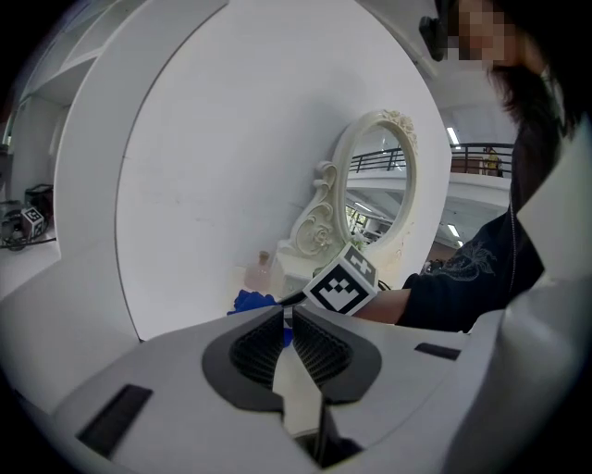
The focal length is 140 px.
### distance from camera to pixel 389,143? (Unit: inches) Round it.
20

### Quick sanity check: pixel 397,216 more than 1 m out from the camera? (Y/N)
N

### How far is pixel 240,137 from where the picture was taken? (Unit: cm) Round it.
36

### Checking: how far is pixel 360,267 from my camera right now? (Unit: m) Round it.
0.16

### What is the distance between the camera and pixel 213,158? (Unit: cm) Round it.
36

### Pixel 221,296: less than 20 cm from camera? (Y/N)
N

